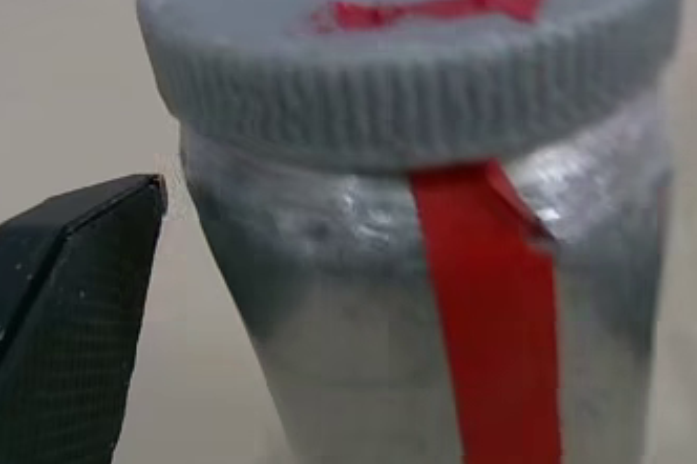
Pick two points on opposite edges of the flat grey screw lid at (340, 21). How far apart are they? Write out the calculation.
True size ≈ 4.5 cm
Opposite edges: (144, 34), (679, 1)
Size in the image = sqrt((679 - 144)^2 + (34 - 1)^2) = 536 px
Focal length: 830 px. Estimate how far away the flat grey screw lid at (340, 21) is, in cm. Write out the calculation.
Distance from the camera = focal length * true size / size in the image = 830 * 4.5 / 536 = 7.0 cm
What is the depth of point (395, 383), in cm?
7.3
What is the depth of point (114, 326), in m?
0.083
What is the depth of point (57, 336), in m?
0.070
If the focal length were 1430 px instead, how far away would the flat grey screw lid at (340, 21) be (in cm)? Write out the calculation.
Distance from the camera = focal length * true size / size in the image = 1430 * 4.5 / 536 = 12.0 cm
